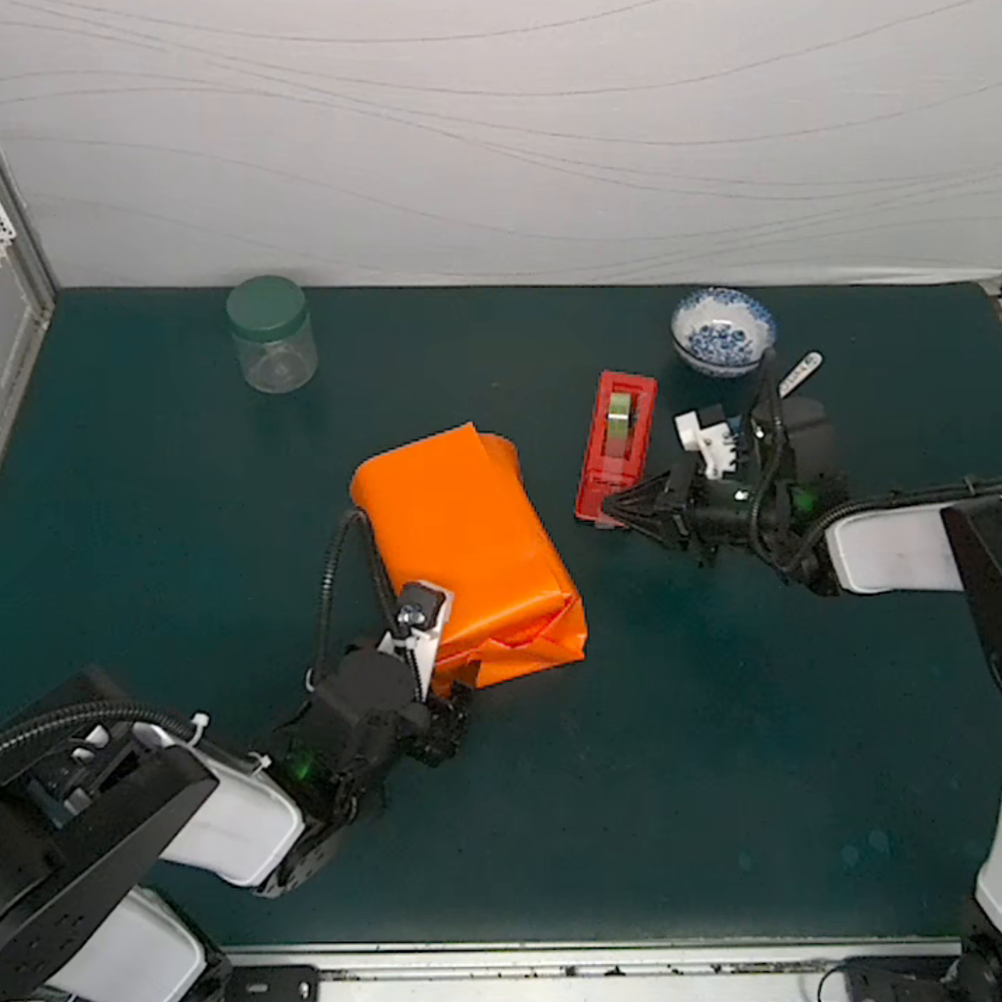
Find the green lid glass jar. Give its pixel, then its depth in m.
(270, 316), 1.077 m
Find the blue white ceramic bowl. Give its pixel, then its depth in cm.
(717, 333), 118.3 cm
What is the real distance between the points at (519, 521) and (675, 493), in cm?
14.9
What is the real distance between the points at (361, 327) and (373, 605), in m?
0.44
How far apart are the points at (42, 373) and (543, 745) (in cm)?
71.0
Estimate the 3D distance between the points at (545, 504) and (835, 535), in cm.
29.3
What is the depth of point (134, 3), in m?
0.99
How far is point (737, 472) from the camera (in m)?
0.95
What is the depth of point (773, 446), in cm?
82.0
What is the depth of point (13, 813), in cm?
47.1
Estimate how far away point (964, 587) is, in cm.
59.6
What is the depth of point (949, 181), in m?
1.18
